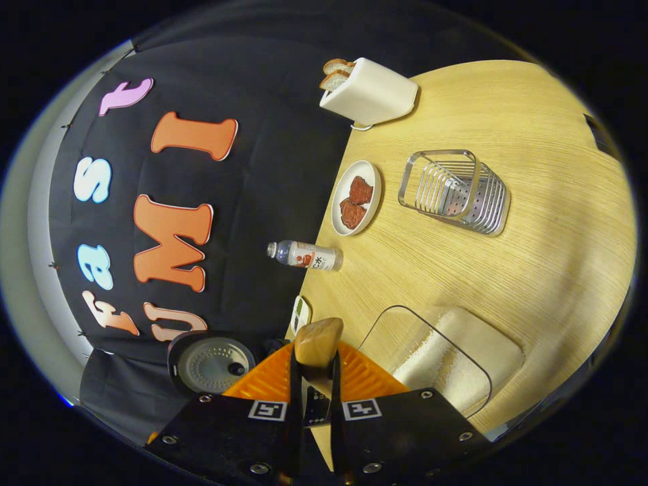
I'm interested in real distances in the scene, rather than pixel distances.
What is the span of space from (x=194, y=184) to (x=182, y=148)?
0.499 ft

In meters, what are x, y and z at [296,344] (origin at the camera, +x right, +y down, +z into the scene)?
(-0.014, 0.063, 0.106)

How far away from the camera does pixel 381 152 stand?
1.589 ft

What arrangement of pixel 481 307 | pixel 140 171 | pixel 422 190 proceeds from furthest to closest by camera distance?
pixel 140 171
pixel 422 190
pixel 481 307

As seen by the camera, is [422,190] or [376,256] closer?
[422,190]

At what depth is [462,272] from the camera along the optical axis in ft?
0.801

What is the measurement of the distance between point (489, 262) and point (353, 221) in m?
0.351

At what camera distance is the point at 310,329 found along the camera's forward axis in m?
0.114

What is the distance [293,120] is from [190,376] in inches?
34.33

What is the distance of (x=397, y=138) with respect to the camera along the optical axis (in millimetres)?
423

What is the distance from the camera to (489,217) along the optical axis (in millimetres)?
187

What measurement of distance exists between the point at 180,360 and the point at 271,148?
0.716 metres

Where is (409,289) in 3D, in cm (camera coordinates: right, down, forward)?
(14.3, 8.6, 33.4)

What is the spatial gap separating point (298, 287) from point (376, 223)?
1.711 ft

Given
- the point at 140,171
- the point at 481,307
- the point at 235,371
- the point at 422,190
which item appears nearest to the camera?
the point at 481,307

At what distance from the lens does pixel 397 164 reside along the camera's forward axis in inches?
16.50

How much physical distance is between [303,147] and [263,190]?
216 millimetres

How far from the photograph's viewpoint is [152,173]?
51.8cm

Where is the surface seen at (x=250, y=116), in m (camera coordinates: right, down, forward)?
(-0.235, -0.475, 0.566)

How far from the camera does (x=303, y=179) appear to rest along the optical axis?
707 millimetres

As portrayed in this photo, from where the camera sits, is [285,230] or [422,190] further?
[285,230]

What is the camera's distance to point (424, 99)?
0.327m

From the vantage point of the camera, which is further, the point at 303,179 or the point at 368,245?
the point at 303,179
